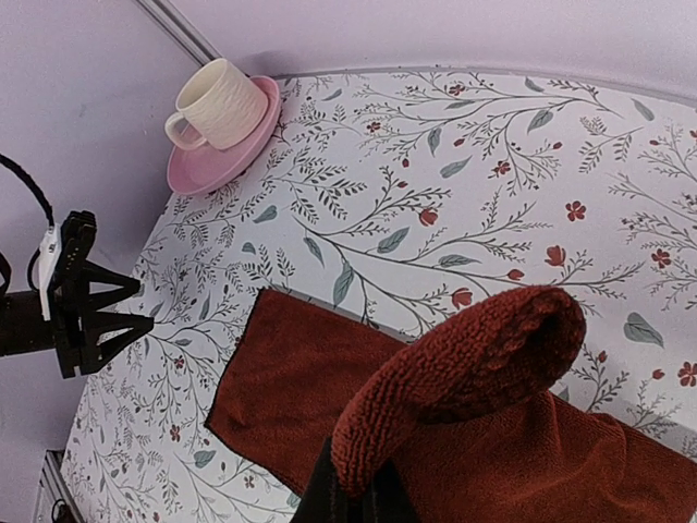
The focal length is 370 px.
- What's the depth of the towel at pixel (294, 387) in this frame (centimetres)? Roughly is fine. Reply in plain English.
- It's roughly 27 cm from the lens.
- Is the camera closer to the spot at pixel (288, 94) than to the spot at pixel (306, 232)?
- no
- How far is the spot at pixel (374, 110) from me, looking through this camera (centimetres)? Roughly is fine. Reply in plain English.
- It's 37 cm away.
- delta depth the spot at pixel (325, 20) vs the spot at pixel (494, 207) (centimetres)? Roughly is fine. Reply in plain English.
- Approximately 10 cm.
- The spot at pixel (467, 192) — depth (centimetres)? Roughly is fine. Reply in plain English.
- Around 28 cm.
